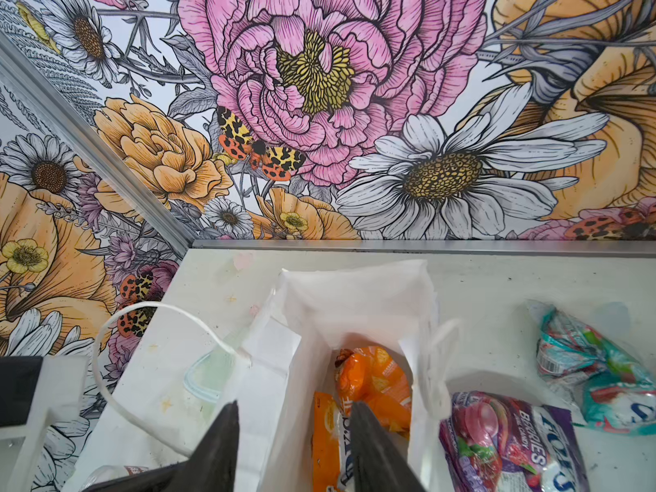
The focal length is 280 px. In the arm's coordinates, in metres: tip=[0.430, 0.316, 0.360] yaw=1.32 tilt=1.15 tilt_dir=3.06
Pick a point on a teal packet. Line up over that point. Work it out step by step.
Teal packet: at (605, 374)
Spot straight below the gripper: (385, 468)
Offset right in the picture ≈ 0.242 m
Offset up in the picture ≈ 0.066 m
Picture right, in the arm's axes = (cos(yaw), sin(yaw)) = (cos(1.32), sin(1.32)) = (0.248, 0.969)
Picture up, in the arm's axes = (-sin(yaw), cos(yaw)) = (-0.969, 0.248)
Move = offset right * picture right + offset up * picture up = 0.242 * (0.248, 0.969) + 0.066 * (-0.969, 0.248) = (-0.004, 0.251) m
Target = tip + move = (0.430, 0.316) + (-0.004, 0.251) = (0.426, 0.567) m
Length of the move = sqrt((-0.004)^2 + 0.251^2) = 0.251 m
Lined up to begin with (within 0.02 m)? 0.251 >= 0.02, so no
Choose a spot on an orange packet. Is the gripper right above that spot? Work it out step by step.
Orange packet: at (374, 383)
Spot straight below the gripper: (385, 468)
Offset right in the picture ≈ 0.011 m (measured parallel to the ground, though from here the point appears left of the landing spot)
Offset up in the picture ≈ 0.068 m
Picture right, in the arm's axes = (cos(yaw), sin(yaw)) = (cos(1.32), sin(1.32)) = (0.248, 0.969)
Picture up, in the arm's axes = (-sin(yaw), cos(yaw)) = (-0.969, 0.248)
Move = offset right * picture right + offset up * picture up = 0.011 * (0.248, 0.969) + 0.068 * (-0.969, 0.248) = (-0.063, 0.028) m
Target = tip + move = (0.430, 0.316) + (-0.063, 0.028) = (0.367, 0.344) m
Length of the move = sqrt((-0.063)^2 + 0.028^2) = 0.069 m
Lined up (within 0.02 m)? 0.069 >= 0.02, so no
